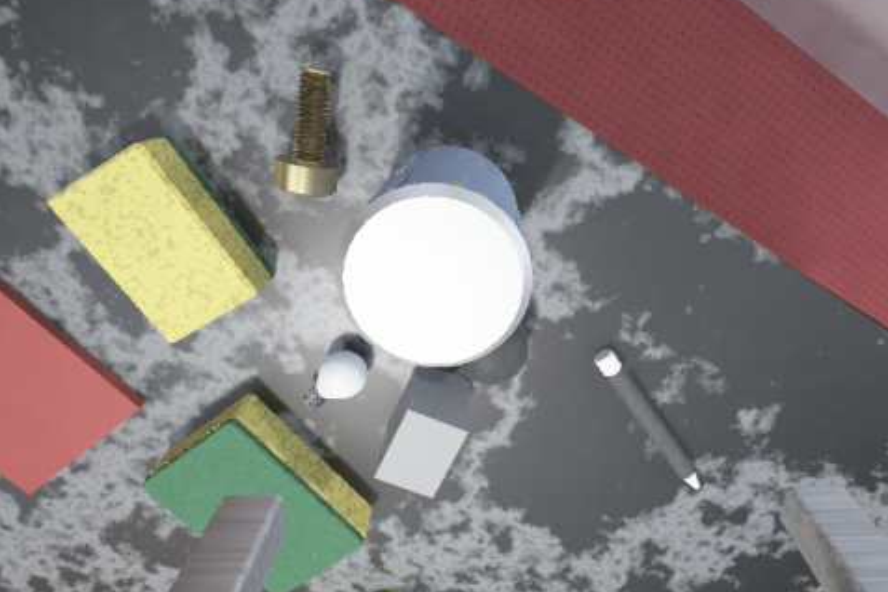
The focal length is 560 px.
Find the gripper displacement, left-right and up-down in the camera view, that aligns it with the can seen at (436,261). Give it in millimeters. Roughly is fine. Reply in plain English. Translate 29 millimeters to the left and 20 millimeters up.
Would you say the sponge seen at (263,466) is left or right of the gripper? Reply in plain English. Left!
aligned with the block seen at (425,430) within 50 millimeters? no
